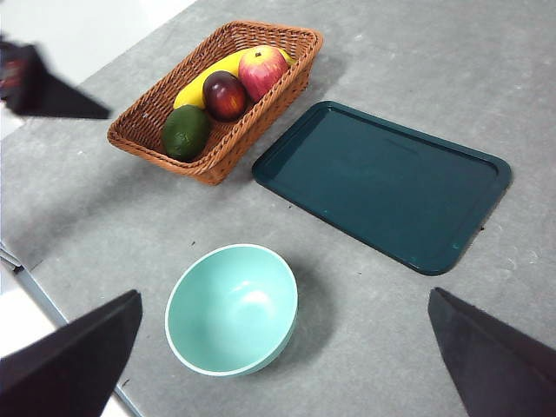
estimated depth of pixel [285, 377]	349 mm
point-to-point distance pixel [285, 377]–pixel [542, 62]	504 mm
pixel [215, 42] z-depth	623 mm
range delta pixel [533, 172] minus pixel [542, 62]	-95 mm
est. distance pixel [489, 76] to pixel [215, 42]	404 mm
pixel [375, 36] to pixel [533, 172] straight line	340 mm
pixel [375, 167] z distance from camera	463 mm
